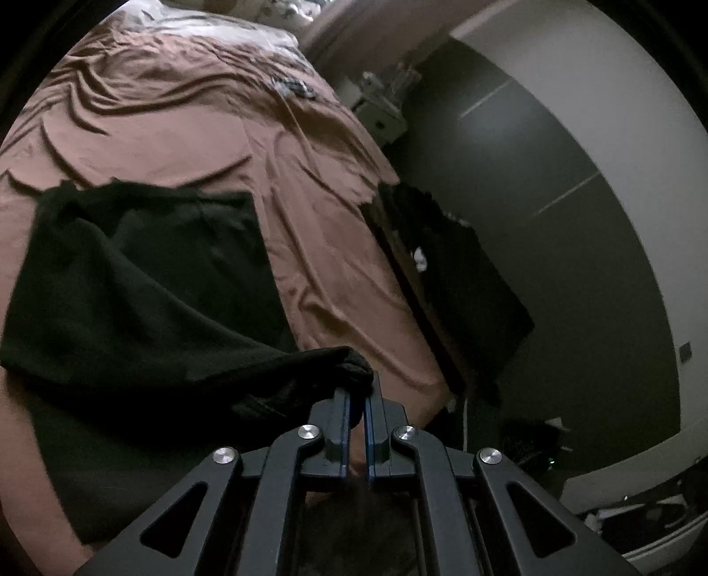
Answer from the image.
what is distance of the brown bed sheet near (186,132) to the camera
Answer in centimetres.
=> 28.0 cm.
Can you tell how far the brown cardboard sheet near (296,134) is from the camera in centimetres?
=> I'd need a view that shows the brown cardboard sheet, and this one doesn't.
